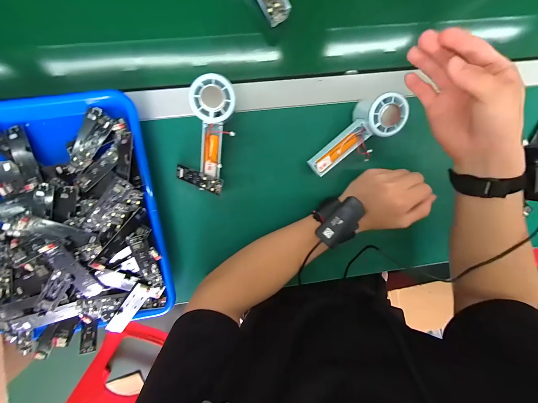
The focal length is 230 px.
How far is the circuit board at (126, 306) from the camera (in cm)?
34.1
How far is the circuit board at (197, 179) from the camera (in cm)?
33.0
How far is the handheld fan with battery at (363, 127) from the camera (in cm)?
34.9
